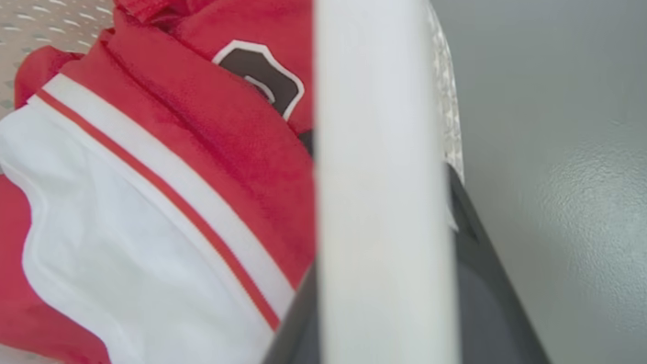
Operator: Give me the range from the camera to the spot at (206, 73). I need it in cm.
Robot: 17.3
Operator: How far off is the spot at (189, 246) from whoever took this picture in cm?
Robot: 16.2
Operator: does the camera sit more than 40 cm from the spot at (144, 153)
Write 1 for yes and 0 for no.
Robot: 0
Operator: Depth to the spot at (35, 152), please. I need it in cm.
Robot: 18.9
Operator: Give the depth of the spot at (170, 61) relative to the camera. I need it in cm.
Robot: 17.6
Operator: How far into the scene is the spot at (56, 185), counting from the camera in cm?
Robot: 18.8
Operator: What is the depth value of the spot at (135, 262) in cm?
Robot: 17.3
